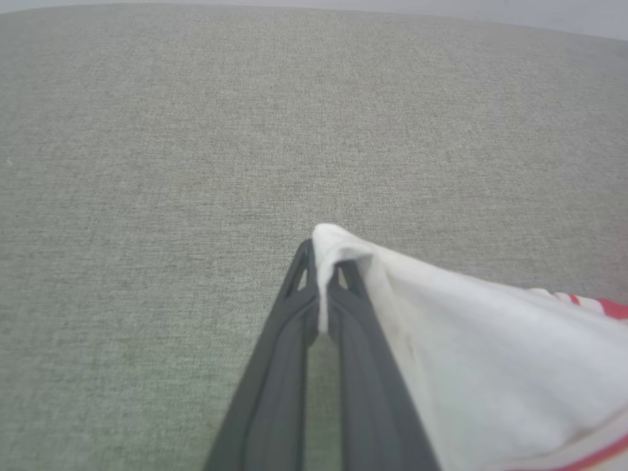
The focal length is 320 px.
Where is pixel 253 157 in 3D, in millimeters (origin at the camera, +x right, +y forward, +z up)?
(-33, 177, 43)

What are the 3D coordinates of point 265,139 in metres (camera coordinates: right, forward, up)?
(-0.028, 0.185, 0.056)

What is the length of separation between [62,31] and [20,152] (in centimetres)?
16.5

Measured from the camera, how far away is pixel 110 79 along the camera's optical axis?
218mm

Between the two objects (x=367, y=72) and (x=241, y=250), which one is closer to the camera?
(x=241, y=250)

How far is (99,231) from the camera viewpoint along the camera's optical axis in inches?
5.93

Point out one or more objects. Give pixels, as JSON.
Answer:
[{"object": "white sleeve", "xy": [481, 326]}]

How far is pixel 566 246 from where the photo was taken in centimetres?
15.2

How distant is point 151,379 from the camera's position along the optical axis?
0.395ft

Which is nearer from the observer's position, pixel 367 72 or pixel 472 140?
pixel 472 140

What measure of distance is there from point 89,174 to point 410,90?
0.204 meters

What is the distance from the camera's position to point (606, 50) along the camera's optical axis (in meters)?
0.295

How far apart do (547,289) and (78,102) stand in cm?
28.6

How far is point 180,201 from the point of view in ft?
0.526

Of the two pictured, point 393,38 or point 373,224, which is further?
point 393,38

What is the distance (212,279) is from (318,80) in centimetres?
16.0

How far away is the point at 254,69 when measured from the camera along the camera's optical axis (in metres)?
0.228

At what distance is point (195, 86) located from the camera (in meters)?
0.214
